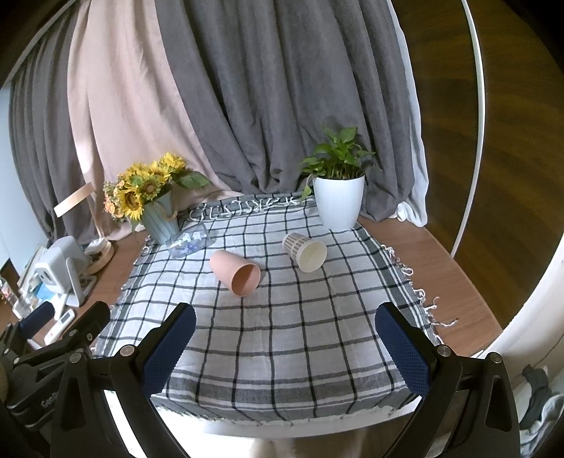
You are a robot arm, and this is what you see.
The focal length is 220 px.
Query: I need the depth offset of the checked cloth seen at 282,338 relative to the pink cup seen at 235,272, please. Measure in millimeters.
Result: Approx. -52 millimeters
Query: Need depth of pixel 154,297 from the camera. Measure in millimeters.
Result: Approx. 443 millimeters
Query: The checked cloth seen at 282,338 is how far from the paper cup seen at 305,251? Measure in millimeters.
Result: Approx. 184 millimeters
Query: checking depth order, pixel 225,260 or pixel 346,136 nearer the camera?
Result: Pixel 225,260
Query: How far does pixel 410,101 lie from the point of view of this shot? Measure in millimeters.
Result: Approx. 434 millimeters
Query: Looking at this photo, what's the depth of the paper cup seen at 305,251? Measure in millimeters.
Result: Approx. 448 millimeters
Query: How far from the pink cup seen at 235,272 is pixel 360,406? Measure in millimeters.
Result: Approx. 323 millimeters
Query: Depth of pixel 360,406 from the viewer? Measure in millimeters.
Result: Approx. 248 millimeters
